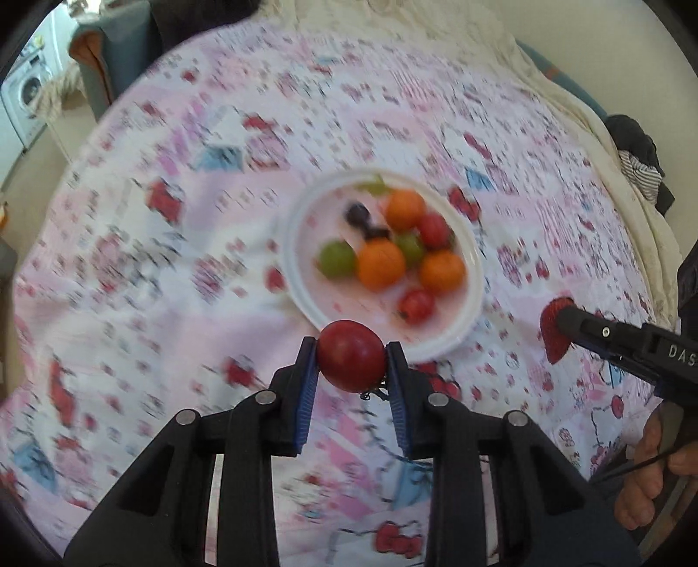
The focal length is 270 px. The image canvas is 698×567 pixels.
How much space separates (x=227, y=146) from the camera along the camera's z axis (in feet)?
0.778

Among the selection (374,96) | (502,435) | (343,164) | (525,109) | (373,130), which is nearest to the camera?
(502,435)

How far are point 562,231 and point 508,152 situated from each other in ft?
0.558

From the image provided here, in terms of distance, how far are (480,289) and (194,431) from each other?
0.837 ft

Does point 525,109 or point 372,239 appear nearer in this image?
point 372,239

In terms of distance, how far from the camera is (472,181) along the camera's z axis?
0.317 metres

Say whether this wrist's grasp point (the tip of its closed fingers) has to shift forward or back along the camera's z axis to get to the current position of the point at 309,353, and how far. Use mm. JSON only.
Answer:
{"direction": "back", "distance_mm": 22}

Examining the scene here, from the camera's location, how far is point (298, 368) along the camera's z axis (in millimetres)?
99

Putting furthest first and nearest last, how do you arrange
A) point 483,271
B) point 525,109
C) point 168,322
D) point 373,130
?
point 525,109 > point 373,130 > point 483,271 > point 168,322

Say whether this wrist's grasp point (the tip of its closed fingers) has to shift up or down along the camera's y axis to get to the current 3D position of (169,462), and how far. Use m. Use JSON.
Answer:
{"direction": "down", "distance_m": 0.017}

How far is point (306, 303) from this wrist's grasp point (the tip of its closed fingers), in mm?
77

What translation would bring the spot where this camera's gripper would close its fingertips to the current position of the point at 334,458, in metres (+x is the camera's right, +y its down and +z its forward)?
(-0.011, 0.093, 0.031)

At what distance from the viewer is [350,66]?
0.395 m

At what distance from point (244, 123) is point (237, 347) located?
10.38 inches

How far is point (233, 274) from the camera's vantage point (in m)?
0.211

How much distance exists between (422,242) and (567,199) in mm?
398

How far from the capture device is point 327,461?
160 mm

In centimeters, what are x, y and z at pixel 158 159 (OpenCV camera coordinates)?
(-19.8, -12.4, 20.3)

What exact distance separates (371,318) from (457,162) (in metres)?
0.256

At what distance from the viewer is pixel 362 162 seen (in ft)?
0.929

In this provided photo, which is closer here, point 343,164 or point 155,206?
point 155,206

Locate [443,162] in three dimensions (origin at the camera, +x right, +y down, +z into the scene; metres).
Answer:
(0.117, -0.149, 0.303)

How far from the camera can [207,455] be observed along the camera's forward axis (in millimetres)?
62

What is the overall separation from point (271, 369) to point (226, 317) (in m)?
0.051

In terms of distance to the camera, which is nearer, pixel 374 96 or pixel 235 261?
pixel 235 261

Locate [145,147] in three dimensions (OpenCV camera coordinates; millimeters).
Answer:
(-224, -145, 201)

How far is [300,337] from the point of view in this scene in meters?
0.197
